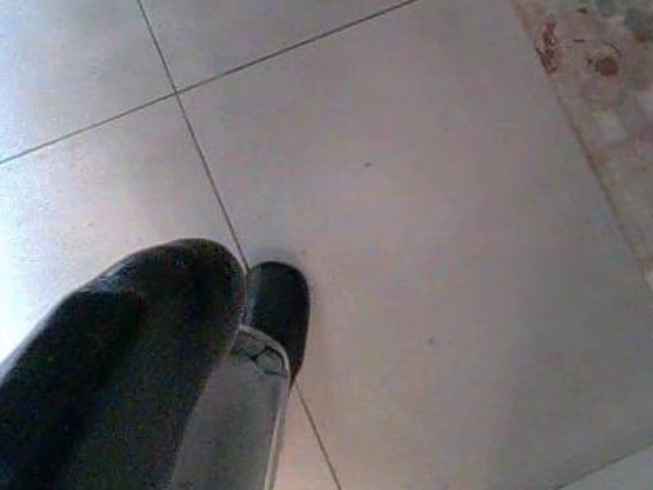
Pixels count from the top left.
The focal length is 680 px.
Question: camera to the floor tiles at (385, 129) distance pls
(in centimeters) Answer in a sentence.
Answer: The camera is separated from the floor tiles at (385, 129) by 65.3 cm.

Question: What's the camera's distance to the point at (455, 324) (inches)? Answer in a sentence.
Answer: The estimated depth of the point at (455, 324) from the camera is 26.0 in.

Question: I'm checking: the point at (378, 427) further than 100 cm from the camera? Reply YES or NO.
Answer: NO

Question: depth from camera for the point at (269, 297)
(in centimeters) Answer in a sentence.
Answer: The distance between the lens and the point at (269, 297) is 62.2 cm.

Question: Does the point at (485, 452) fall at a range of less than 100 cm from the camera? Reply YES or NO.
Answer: YES

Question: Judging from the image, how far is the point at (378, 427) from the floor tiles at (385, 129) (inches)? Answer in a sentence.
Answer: The Euclidean distance from the point at (378, 427) to the floor tiles at (385, 129) measures 11.4 in.

